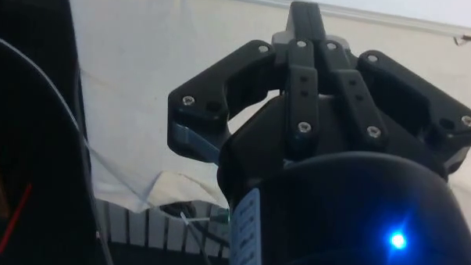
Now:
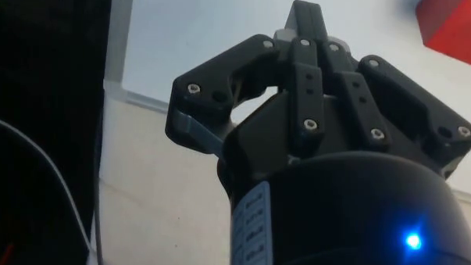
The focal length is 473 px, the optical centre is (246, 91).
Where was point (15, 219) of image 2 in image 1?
[33, 169]
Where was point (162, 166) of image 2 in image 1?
[126, 46]
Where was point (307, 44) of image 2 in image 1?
moved
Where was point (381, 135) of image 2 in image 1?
moved
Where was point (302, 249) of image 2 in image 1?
on the gripper
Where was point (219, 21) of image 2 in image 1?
out of view
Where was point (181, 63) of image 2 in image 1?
out of view
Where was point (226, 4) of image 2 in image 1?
out of view
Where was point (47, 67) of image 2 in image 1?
[49, 44]
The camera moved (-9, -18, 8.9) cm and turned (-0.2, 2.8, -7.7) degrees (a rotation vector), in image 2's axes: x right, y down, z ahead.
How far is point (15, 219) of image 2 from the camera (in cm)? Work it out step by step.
Match in image 1: (33, 169)
Lens distortion: small
With the camera's turn undone = (33, 169) rotated by (0.2, -2.8, 7.7) degrees = (-4, 138)
Shift in y = 138 - 219 = -81 px
Pixels from centre = 138 - 91 = 47 px
Depth = (focal length × move down - pixels from centre × move ahead) / shift = (473 × (-18) - 47 × 8.9) / (-81) = (-8514 - 418.3) / (-81) = -8932.3 / (-81) = 110.3 cm
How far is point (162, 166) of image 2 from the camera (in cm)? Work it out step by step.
Match in image 1: (126, 46)
Lens distortion: small
With the camera's turn undone = (126, 46) rotated by (0.2, -2.8, 7.7) degrees = (108, 26)
Shift in y = 26 - 166 = -140 px
Pixels from centre = 26 - 91 = -65 px
Depth = (focal length × move down - pixels from centre × move ahead) / shift = (473 × (-18) - (-65) × 8.9) / (-140) = (-8514 - (-578.5)) / (-140) = -7935.5 / (-140) = 56.7 cm
